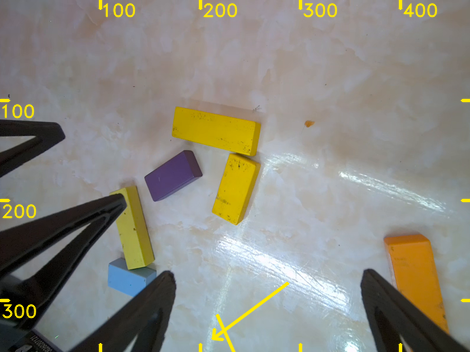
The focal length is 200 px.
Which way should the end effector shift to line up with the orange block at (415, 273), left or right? Right.
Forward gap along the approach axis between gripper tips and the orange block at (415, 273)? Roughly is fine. 4 cm.
